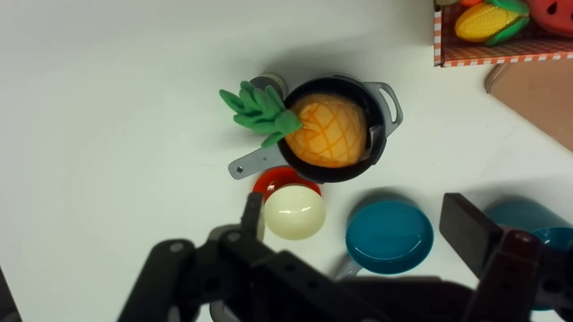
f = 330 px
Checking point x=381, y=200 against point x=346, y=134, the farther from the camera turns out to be point x=381, y=200.
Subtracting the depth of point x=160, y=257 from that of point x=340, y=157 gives 20.4 centimeters.
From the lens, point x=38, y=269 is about 56.0 centimeters away.
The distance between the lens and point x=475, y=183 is 43.7 centimeters.
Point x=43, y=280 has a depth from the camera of 56.9 centimeters.
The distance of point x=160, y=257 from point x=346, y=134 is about 22.4 centimeters.
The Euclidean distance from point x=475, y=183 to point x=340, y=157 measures 24.2 centimeters.
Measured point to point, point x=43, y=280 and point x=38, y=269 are 2.5 centimeters apart.
